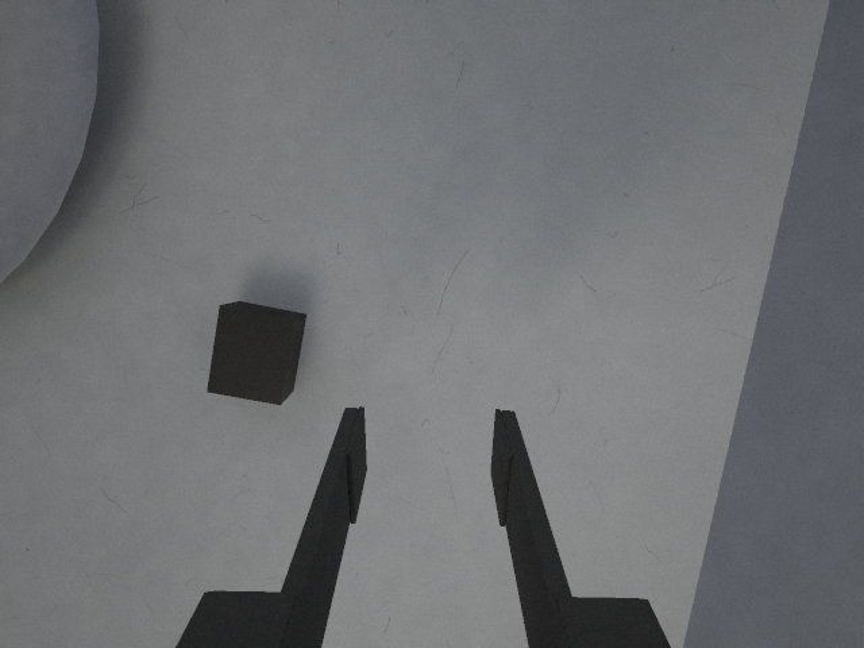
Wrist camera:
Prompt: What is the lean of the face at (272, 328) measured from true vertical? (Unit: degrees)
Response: roughly 90 deg

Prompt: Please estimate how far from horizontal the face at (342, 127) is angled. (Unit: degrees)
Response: roughly 0 deg

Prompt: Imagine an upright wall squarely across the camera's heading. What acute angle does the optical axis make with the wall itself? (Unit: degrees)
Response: roughly 8 deg

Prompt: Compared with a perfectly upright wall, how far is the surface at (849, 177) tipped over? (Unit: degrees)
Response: roughly 0 deg

